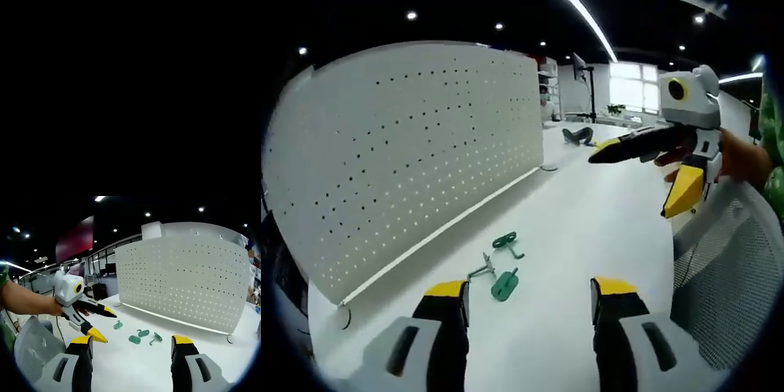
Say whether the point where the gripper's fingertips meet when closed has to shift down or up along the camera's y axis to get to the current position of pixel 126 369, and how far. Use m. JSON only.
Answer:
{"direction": "down", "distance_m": 0.142}

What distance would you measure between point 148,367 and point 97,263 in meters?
5.781

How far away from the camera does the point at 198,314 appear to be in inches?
10.69

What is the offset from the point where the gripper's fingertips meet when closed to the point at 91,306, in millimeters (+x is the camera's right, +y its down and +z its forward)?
(-125, -29, 97)

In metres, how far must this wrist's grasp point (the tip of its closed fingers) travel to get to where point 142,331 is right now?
0.183

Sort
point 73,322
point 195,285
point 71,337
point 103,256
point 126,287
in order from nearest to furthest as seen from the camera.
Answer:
point 73,322 < point 195,285 < point 71,337 < point 126,287 < point 103,256

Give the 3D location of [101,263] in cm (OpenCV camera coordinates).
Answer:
(-190.3, -208.4, 486.1)

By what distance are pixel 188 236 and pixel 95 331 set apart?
0.419 meters

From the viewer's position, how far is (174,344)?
0.274 feet

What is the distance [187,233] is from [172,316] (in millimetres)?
2801

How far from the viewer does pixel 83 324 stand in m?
0.169

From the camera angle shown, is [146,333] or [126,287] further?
[126,287]

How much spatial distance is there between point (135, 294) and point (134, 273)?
119 mm

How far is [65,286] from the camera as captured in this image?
0.483ft

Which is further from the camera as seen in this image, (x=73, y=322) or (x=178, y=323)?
(x=178, y=323)

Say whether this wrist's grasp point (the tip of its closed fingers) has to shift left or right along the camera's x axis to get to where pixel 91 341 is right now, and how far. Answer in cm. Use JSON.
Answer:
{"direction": "left", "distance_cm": 6.5}

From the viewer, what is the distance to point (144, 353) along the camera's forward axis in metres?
0.223

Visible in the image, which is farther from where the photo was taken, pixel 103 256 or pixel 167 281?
pixel 103 256

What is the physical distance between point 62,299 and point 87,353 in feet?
0.495

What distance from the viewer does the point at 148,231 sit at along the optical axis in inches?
85.46

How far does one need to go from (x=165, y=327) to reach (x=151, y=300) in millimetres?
152

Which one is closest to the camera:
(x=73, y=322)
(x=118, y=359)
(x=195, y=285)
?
(x=73, y=322)

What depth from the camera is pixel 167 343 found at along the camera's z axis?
246 mm

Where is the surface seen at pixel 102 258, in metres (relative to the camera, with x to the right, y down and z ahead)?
(-1.834, -2.391, 4.724)

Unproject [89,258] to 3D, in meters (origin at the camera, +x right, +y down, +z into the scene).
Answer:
(-2.877, -2.576, 4.948)

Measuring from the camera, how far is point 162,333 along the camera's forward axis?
30.0 cm

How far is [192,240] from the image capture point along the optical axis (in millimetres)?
203
